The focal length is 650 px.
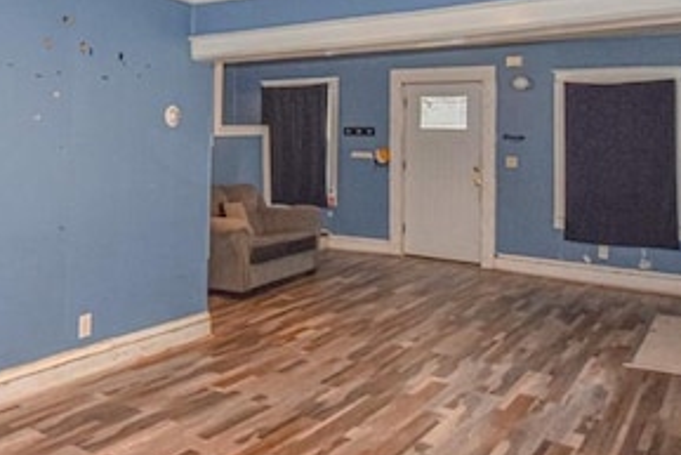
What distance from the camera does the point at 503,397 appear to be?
3.81 metres

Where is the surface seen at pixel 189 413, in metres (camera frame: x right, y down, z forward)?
(-0.77, 0.90, 3.33)

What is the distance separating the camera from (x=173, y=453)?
292 centimetres

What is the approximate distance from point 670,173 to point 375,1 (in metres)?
3.99

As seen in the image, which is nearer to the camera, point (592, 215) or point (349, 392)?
point (349, 392)

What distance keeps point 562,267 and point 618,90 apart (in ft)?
5.98

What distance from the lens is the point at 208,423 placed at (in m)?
3.24

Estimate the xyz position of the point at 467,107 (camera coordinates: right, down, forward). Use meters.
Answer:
(1.37, -1.36, 7.27)

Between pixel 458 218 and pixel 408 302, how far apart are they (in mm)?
2004

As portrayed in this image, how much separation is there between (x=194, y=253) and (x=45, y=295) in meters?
1.19

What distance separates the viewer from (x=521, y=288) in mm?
6437

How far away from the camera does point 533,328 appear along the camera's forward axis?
17.0 ft

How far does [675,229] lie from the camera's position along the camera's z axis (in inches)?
253

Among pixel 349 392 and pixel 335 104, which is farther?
pixel 335 104

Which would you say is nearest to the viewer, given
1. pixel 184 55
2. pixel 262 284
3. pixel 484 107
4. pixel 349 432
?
pixel 349 432

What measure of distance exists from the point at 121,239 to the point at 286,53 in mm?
1565

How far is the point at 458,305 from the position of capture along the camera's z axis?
5748 millimetres

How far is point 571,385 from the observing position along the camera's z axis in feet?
13.3

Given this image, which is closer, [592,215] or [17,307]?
[17,307]

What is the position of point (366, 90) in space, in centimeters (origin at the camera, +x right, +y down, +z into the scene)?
(29, -167, 775)

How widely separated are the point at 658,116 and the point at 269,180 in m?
4.39

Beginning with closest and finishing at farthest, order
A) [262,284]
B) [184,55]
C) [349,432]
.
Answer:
[349,432]
[184,55]
[262,284]

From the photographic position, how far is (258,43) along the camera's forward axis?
4010mm
